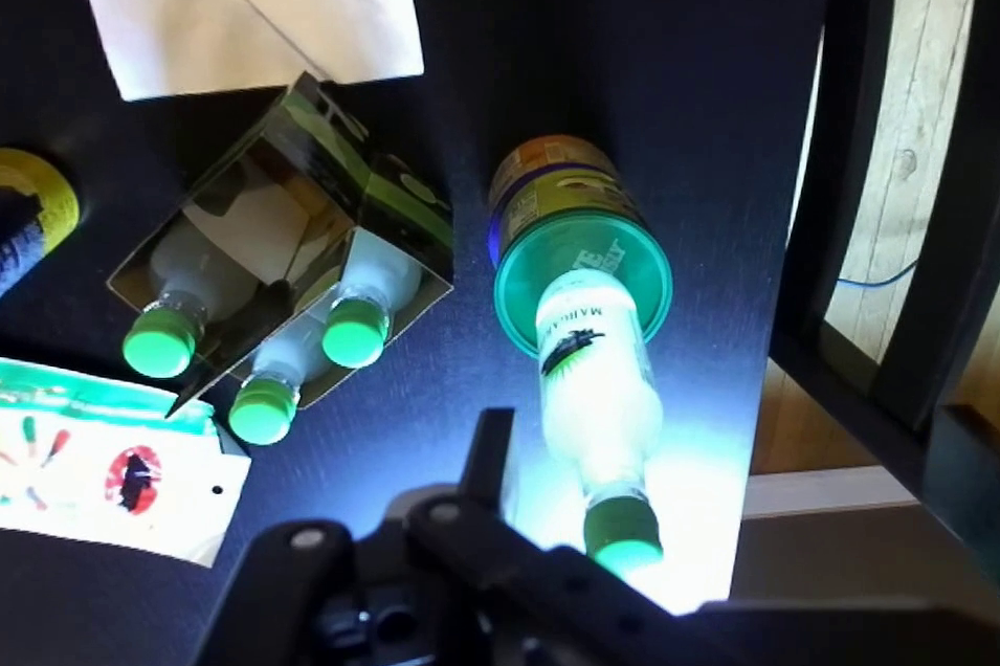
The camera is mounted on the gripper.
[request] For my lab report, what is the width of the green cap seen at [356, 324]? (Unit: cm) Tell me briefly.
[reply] 2.5 centimeters or so.
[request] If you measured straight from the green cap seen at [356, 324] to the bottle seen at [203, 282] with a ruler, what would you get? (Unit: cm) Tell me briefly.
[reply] Approximately 8.5 centimeters.
